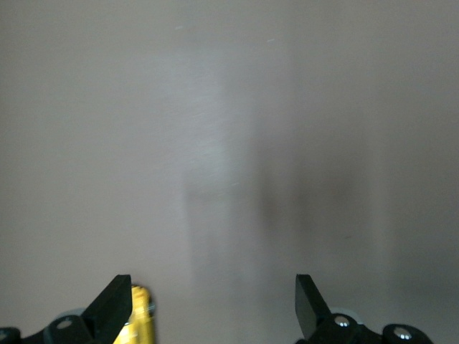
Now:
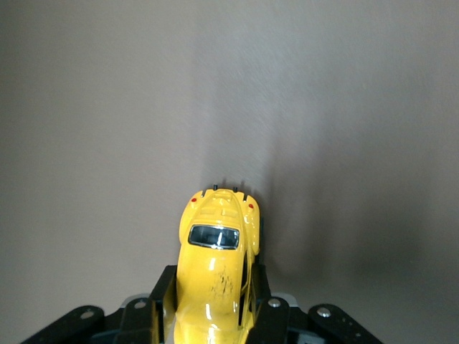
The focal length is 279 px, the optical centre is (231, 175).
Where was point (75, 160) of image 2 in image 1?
[32, 286]
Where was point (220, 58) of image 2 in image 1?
[107, 215]
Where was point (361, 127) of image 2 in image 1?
[187, 239]
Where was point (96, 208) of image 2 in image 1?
[50, 312]
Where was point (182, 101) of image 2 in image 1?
[91, 241]
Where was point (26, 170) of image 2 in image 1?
out of view
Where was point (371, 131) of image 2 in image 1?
[192, 241]
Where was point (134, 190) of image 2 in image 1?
[72, 296]
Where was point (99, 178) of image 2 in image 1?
[49, 293]
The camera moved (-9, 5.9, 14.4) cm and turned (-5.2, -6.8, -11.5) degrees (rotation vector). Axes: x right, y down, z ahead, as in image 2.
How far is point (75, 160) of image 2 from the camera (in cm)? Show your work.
Same point in image 1: (32, 286)
Lens distortion: small
Corrected for the turn = (32, 286) rotated by (5.2, 6.8, 11.5) degrees = (69, 217)
Shift in y = 217 − 160 = 57 px
Pixels from centre = 217 − 175 = 42 px
Depth = (focal length × move down − pixels from centre × move ahead) / shift = (279 × 5.9 − 42 × 14.4) / 57 = (1646.1 − 604.8) / 57 = 1041.3 / 57 = 18.3 cm
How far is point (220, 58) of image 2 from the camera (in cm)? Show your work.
Same point in image 1: (107, 215)
Lens distortion: small
Corrected for the turn = (107, 215) rotated by (5.2, 6.8, 11.5) degrees = (142, 167)
Shift in y = 167 − 58 = 109 px
Pixels from centre = 167 − 175 = -8 px
Depth = (focal length × move down − pixels from centre × move ahead) / shift = (279 × 5.9 − (-8) × 14.4) / 109 = (1646.1 − (-115.2)) / 109 = 1761.3 / 109 = 16.2 cm
